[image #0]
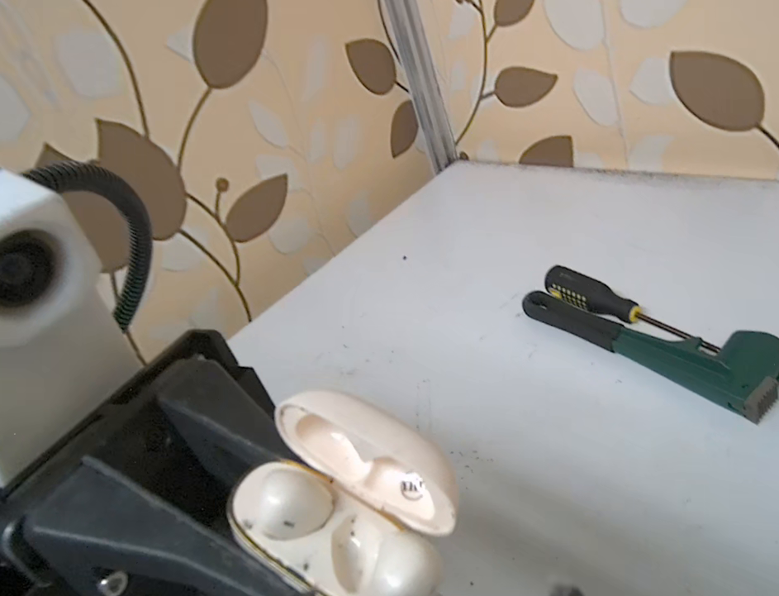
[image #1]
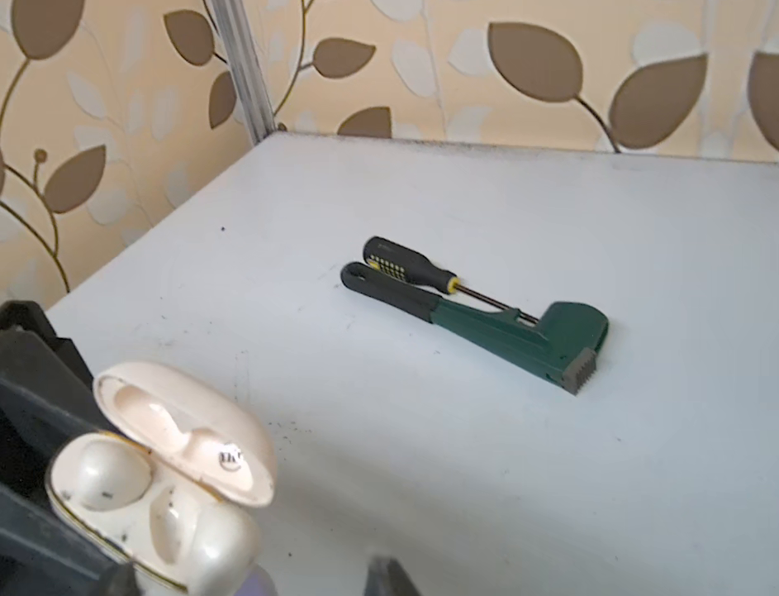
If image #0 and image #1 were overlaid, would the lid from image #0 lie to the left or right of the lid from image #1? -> Right.
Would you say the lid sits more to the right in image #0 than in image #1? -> Yes.
